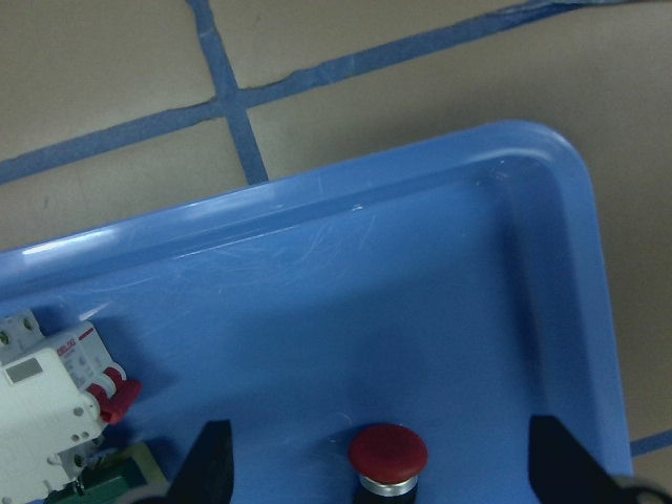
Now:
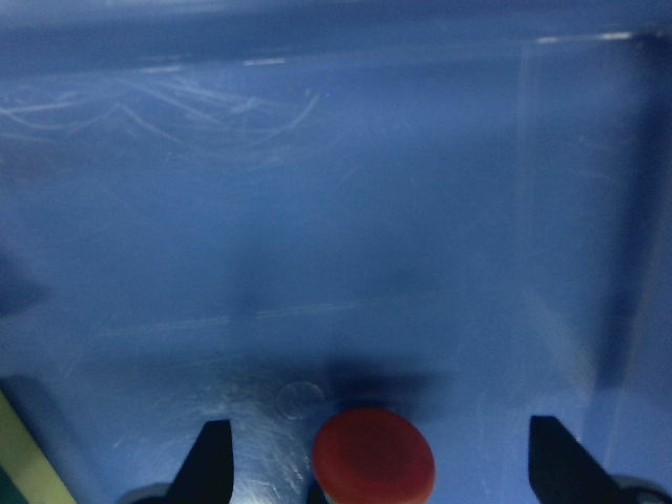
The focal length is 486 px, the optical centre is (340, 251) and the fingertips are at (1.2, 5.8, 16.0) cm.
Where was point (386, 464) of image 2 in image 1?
[390, 452]
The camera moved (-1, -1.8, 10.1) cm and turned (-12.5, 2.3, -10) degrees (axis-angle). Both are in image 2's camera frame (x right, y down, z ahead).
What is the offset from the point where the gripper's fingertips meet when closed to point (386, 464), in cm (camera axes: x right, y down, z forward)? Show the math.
Match in image 1: (390, 452)
Lens distortion: small
With the camera's turn undone = (390, 452) rotated by (12.5, -2.3, 10) degrees = (343, 340)
Disparity in y = 340 - 464 = -124 px
Pixels from centre = 340 - 251 = 89 px
Depth = (focal length * move down - pixels from centre * move ahead) / disparity = (486 * (-1.8) - 89 * 10.1) / (-124) = (-874.8 - 898.9) / (-124) = -1773.7 / (-124) = 14.3 cm
Right of the camera = (x - centre x) * depth / focal length = (386 - 340) * 14.3 / 486 = 1.4 cm
Down from the camera = (y - centre y) * depth / focal length = (464 - 251) * 14.3 / 486 = 6.3 cm
From the fingertips = (right, down, depth) - fingertips = (1.4, 6.3, 14.3) - (1.2, 5.8, 16.0) = (0.2, 0.5, -1.7) cm
Between the fingers? yes
